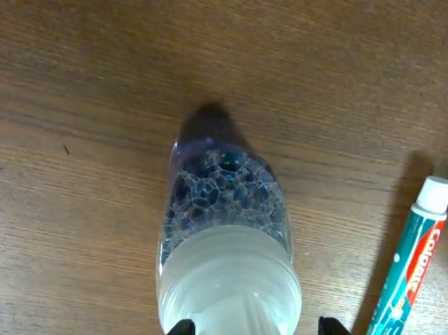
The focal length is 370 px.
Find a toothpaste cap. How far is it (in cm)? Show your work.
Pixel: (433, 200)
Opposite edges: (429, 212), (440, 178)
Apparent size = sqrt((440 - 429)**2 + (212 - 178)**2) = 36 px
True size ~ 2.1 cm
Depth = focal length * true size / apparent size = 370 * 2.1 / 36 = 21.6 cm
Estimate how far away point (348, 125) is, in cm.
22.0
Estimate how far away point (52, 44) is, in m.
0.18
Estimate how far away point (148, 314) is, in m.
0.25
